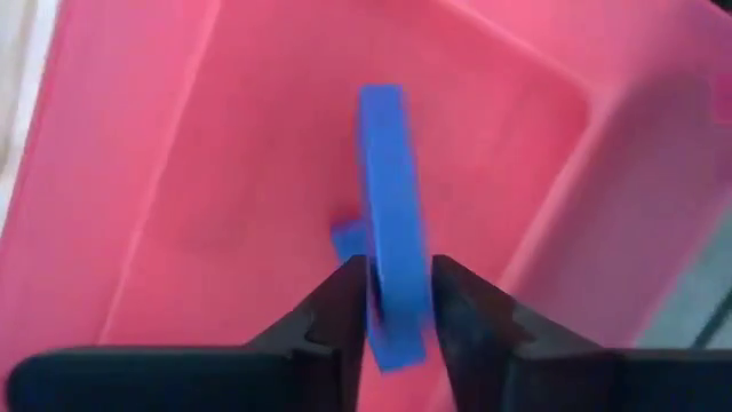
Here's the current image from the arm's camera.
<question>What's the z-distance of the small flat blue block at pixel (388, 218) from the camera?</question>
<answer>9.4 cm</answer>
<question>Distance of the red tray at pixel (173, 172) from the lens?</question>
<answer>15.8 cm</answer>
